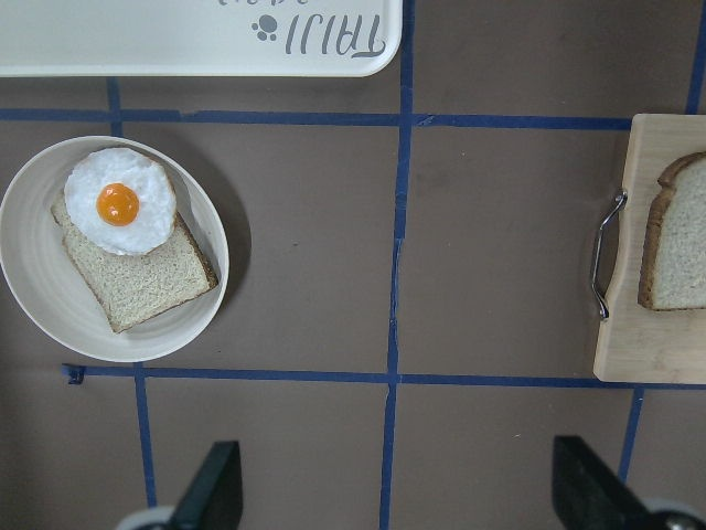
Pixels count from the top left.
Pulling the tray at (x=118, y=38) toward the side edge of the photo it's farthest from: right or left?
right
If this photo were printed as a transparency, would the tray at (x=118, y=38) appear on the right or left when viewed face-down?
right
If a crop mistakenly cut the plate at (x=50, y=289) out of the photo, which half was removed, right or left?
left
